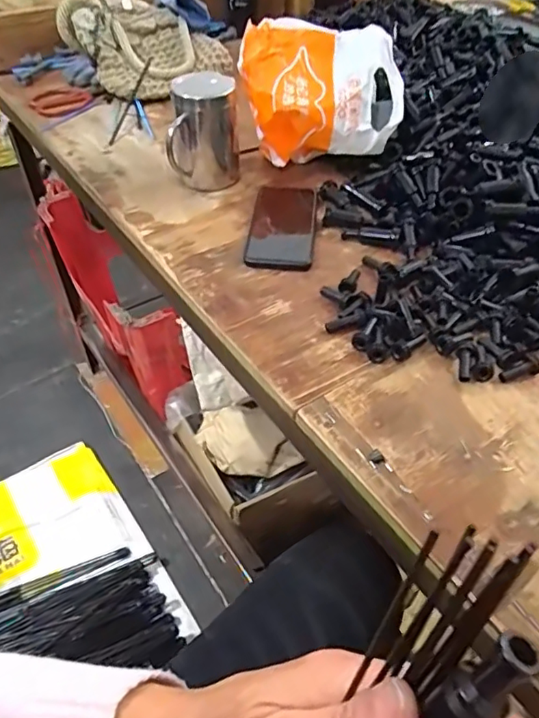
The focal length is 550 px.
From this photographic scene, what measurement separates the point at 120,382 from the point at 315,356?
0.843 metres

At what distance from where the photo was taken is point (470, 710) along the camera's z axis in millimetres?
172

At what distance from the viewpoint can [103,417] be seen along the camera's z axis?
135.3 centimetres

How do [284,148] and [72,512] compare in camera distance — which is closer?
[284,148]

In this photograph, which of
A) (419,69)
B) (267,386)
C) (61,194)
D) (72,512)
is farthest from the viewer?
(72,512)

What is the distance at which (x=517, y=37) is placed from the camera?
2.905 ft

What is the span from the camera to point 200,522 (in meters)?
1.166

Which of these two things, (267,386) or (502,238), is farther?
(502,238)

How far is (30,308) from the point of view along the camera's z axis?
1567 mm

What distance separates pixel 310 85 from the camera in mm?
667

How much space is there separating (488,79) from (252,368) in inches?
24.30

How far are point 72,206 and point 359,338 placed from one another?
81.2cm

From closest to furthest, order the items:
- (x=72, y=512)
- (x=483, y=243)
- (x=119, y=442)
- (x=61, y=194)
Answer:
(x=483, y=243) → (x=61, y=194) → (x=72, y=512) → (x=119, y=442)

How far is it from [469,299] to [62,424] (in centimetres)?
107.9

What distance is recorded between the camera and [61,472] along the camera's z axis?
1228 millimetres

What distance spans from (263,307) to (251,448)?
1.560 feet

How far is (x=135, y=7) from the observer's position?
93.7 cm

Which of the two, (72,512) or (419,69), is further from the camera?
(72,512)

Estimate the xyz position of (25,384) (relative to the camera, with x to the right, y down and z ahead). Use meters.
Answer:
(-0.623, 0.066, 1.399)

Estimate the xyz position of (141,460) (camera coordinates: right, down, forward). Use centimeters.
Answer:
(-29.7, 23.5, 126.5)

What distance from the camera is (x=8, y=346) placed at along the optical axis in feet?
4.978

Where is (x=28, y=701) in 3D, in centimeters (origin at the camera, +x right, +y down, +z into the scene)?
(-11.0, 15.6, 25.0)

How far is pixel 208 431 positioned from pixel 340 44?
655 mm
